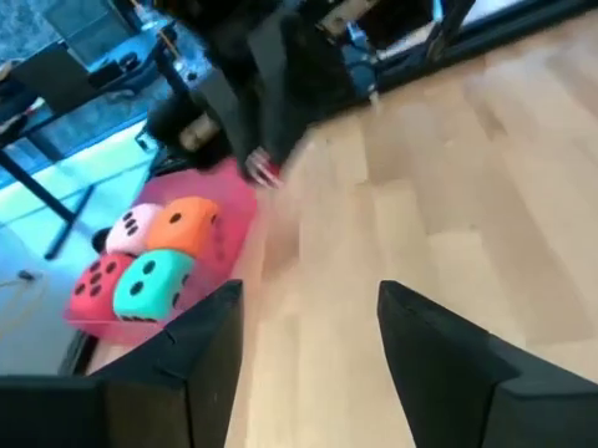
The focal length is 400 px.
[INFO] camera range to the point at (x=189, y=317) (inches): 3
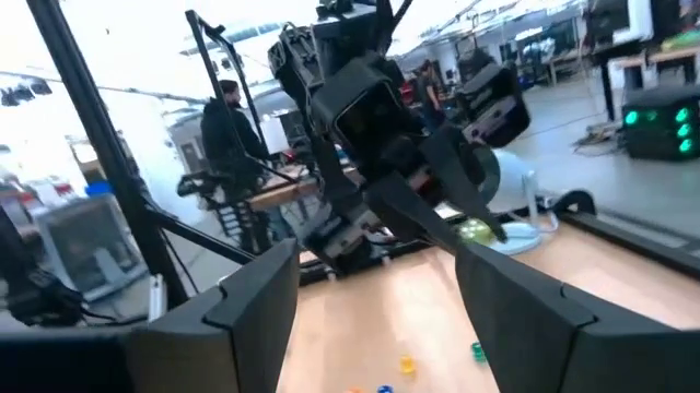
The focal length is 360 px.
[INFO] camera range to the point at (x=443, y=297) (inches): 20
